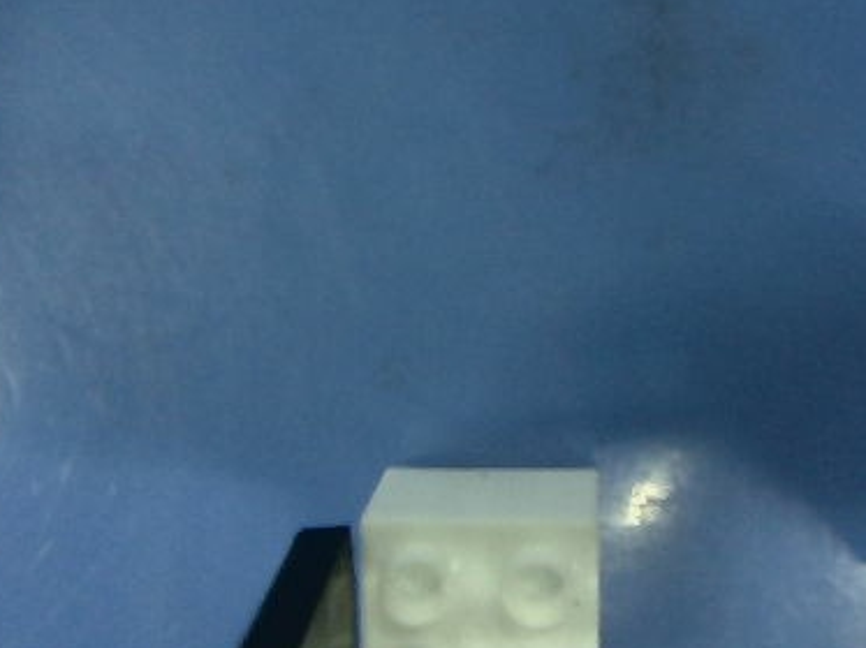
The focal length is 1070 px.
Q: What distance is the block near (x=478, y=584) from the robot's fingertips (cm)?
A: 2.7
